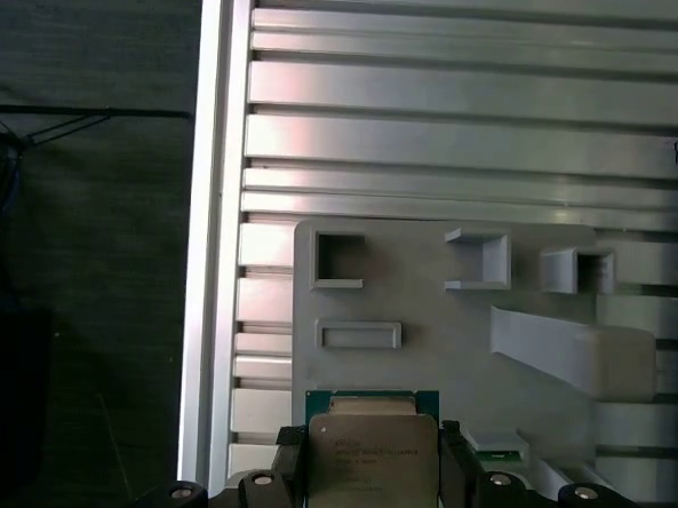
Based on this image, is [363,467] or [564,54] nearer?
[363,467]

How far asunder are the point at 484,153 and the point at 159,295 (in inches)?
40.73

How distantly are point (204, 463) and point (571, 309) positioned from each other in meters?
0.288

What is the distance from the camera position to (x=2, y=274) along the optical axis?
3.802 feet

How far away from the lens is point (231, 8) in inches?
13.53

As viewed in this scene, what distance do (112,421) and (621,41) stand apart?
4.189 ft

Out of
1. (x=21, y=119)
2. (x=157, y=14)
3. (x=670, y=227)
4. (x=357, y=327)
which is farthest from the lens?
(x=157, y=14)

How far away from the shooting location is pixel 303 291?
0.322 m

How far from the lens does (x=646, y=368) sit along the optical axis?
0.181m

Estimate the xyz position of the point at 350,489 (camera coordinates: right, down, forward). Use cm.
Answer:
(0.4, 7.6, 14.5)

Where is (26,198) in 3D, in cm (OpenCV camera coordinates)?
(-82.1, -14.6, 119.4)

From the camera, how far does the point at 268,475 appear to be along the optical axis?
0.367 feet

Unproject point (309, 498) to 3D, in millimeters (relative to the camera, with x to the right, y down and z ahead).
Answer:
(-10, 80, 145)

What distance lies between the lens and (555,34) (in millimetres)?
339

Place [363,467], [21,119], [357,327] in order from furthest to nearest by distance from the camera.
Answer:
[21,119] → [357,327] → [363,467]

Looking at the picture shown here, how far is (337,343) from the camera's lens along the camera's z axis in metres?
0.312

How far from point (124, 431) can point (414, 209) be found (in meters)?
1.127

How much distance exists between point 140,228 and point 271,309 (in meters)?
0.988

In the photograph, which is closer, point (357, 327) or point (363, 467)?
point (363, 467)

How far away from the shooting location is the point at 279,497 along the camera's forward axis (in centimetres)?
10.0

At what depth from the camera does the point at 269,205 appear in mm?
333

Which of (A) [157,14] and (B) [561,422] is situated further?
(A) [157,14]
